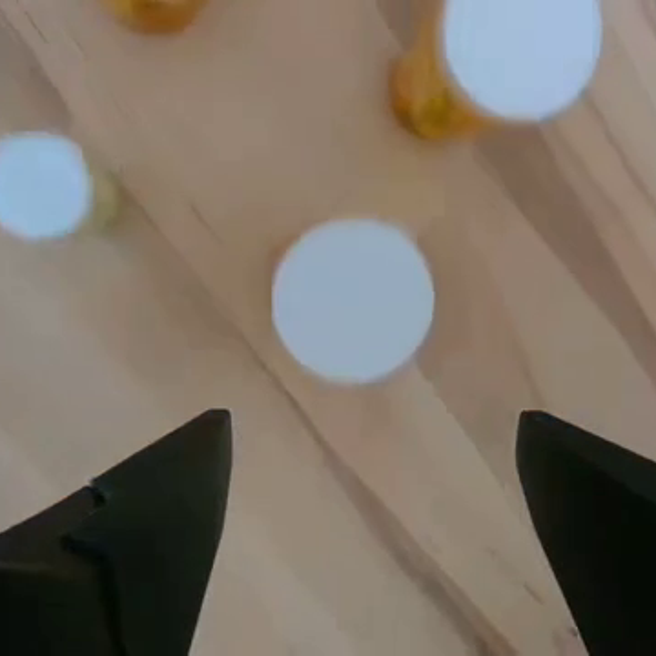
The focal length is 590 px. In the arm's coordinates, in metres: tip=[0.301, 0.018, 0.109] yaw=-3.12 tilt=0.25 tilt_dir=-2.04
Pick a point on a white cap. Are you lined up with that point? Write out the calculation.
White cap: at (352, 279)
Going straight down, the gripper lands at: (342, 374)
Gap right in the picture ≈ 0.003 m
Gap up in the picture ≈ 0.026 m
Picture right, in the arm's axes = (cos(yaw), sin(yaw)) = (cos(-3.12), sin(-3.12)) = (-1.000, -0.022)
Picture up, in the arm's axes = (-sin(yaw), cos(yaw)) = (0.022, -1.000)
Move = gap right · picture right + gap up · picture up = 0.003 · (-1.000, -0.022) + 0.026 · (0.022, -1.000) = (-0.002, -0.026) m
New position = tip + move = (0.301, 0.018) + (-0.002, -0.026) = (0.299, -0.008) m
Distance to move = √((-0.002)² + (-0.026)²) = 0.026 m
Lined up (within 0.02 m)? 0.026 ≥ 0.02, so no
